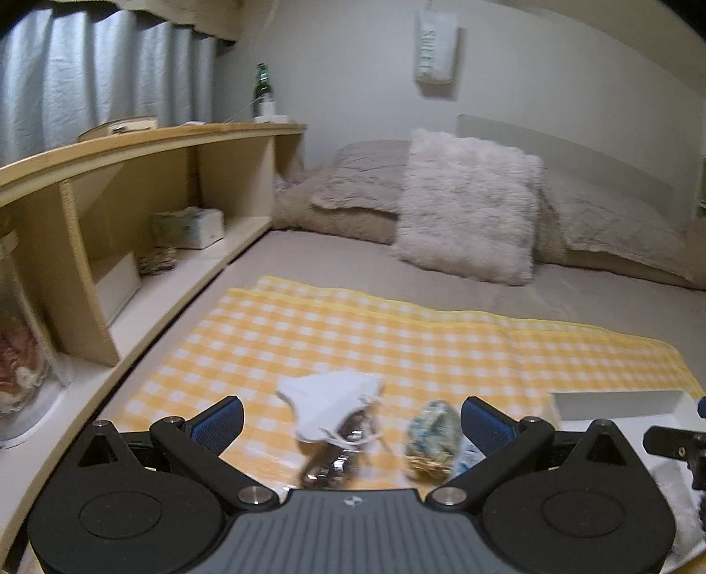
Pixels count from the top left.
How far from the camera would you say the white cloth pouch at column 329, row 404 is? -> 35.2 cm
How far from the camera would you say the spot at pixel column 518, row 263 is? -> 69.8 cm
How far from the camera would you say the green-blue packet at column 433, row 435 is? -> 31.4 cm
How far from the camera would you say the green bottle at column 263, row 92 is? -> 94.4 cm
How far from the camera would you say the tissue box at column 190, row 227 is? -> 66.2 cm
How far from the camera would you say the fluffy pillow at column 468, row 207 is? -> 69.9 cm
